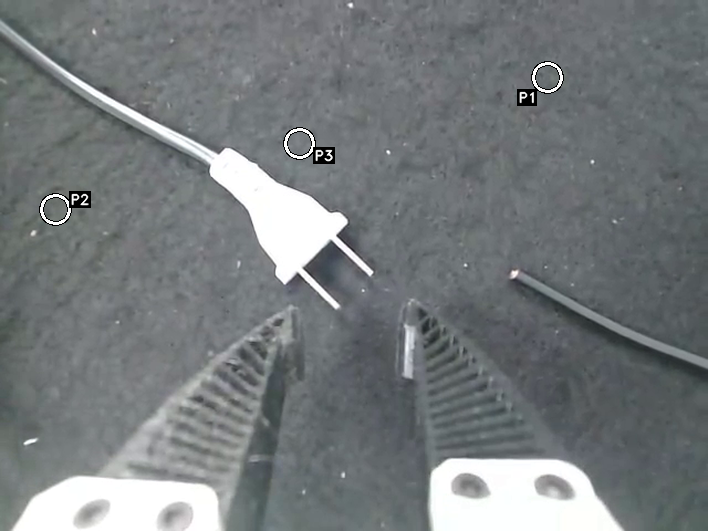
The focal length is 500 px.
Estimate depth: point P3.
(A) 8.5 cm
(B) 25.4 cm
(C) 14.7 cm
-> C
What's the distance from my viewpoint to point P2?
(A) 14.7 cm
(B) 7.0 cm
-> A
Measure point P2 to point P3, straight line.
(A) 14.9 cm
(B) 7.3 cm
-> B
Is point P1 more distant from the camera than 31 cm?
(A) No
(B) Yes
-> A
